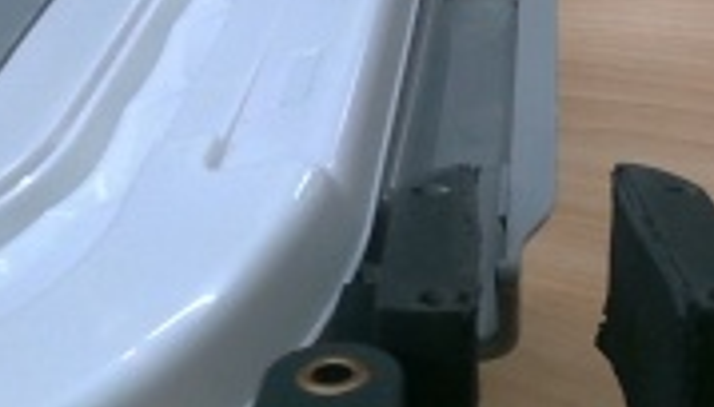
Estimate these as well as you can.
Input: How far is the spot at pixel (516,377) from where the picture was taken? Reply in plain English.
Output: Measured from the camera, the spot at pixel (516,377) is 0.222 metres away.
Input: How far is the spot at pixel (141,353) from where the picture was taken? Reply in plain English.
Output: Measured from the camera, the spot at pixel (141,353) is 0.080 metres away.
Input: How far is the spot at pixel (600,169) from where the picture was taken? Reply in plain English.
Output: Measured from the camera, the spot at pixel (600,169) is 0.265 metres away.
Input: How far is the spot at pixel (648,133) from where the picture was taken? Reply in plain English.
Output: Measured from the camera, the spot at pixel (648,133) is 0.269 metres away.
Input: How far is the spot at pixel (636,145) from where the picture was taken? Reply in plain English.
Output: Measured from the camera, the spot at pixel (636,145) is 0.267 metres away.
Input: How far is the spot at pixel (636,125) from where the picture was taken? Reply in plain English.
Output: Measured from the camera, the spot at pixel (636,125) is 0.274 metres away.
